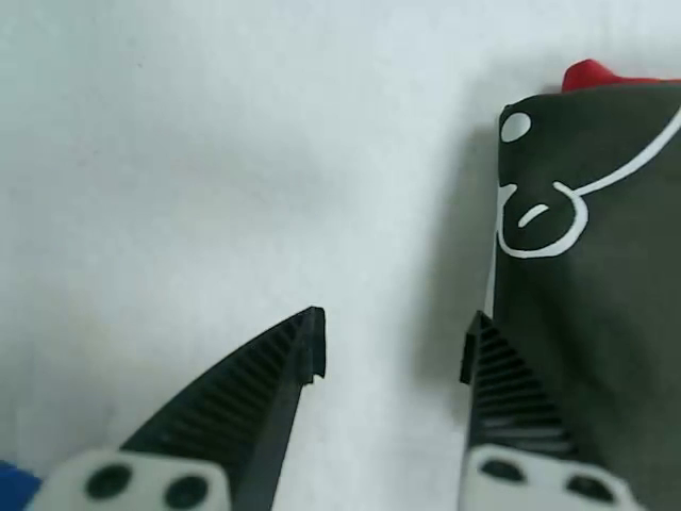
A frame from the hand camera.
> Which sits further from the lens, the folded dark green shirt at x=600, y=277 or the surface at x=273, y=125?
the surface at x=273, y=125
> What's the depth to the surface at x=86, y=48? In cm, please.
18.6 cm
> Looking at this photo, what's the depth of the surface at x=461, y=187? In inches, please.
7.5 in
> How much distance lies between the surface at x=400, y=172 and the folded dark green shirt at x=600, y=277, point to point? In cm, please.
8.2 cm
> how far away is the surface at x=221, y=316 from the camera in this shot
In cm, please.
19.8 cm
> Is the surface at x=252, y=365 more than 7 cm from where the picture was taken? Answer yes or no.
yes
